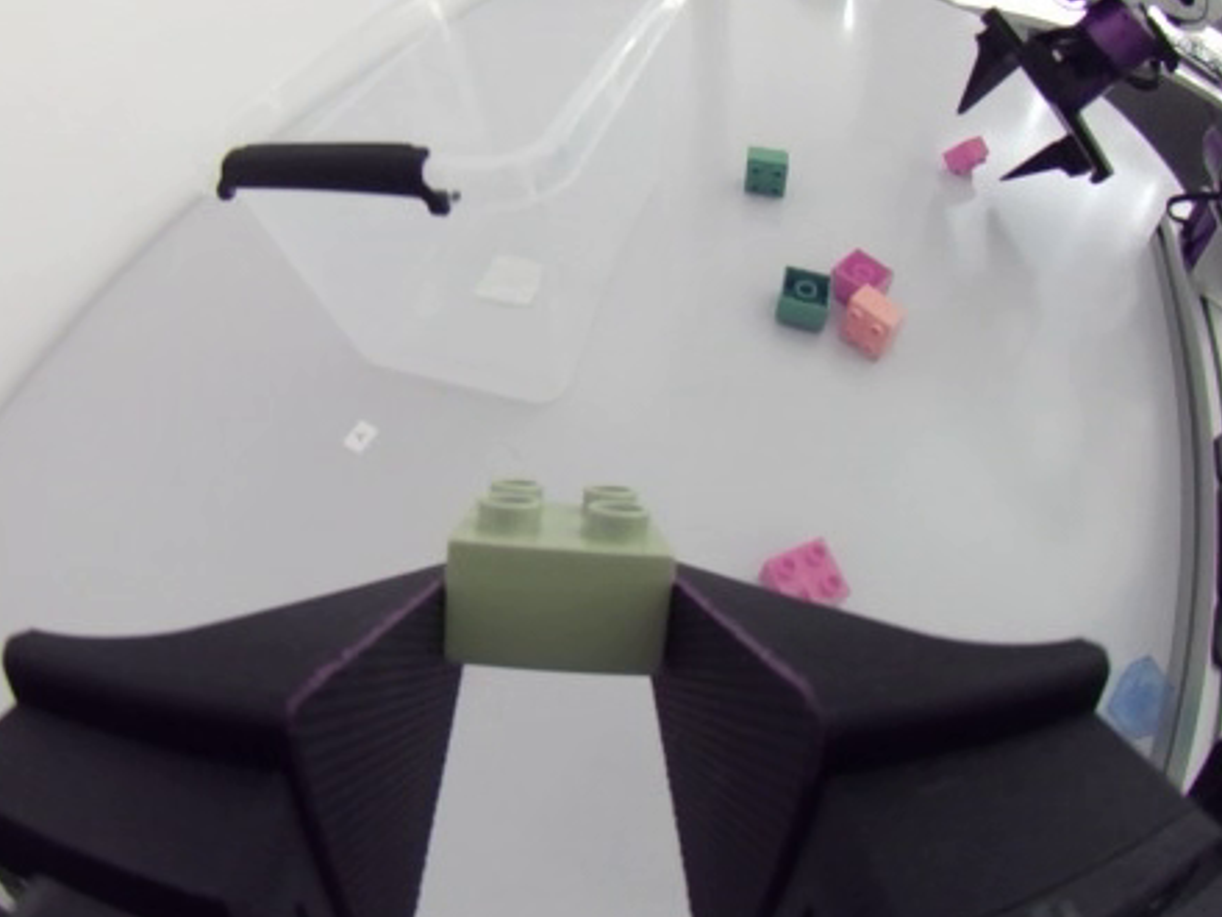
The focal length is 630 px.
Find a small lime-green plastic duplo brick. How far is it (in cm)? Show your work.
Position in the image: (559, 568)
Edges: (445, 570), (670, 584)
Apparent size = √((670 - 445)² + (584 - 570)²) = 225 px
Actual size ≈ 3.3 cm
Depth = focal length · actual size / apparent size = 630 · 3.3 / 225 = 9.2 cm
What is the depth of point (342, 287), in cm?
31.3
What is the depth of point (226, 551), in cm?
32.4
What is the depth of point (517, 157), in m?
0.204
